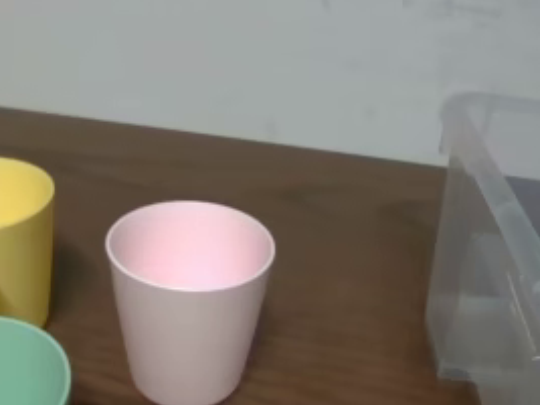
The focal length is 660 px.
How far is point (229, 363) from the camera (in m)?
0.318
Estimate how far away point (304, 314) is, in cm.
40.7
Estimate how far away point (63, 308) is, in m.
0.390
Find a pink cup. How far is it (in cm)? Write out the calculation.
Position in the image: (189, 250)
Opposite edges: (182, 201), (218, 400)
Size in pixels = sqrt((218 - 182)**2 + (400 - 201)**2) = 202 px
Actual size ~ 10.1 cm
Depth = focal length * actual size / size in pixels = 660 * 10.1 / 202 = 33.0 cm
